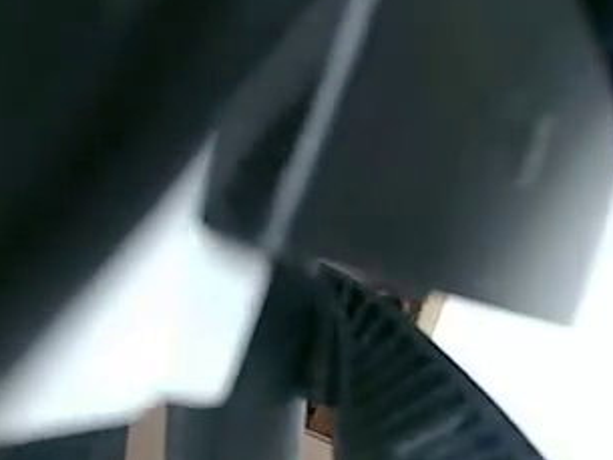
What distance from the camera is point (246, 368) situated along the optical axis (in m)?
0.13

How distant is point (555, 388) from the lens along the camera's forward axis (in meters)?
0.30

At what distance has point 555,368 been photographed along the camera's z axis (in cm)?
30.7

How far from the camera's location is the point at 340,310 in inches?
4.86

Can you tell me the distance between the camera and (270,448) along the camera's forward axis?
13.4 centimetres

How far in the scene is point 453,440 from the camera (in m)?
0.10
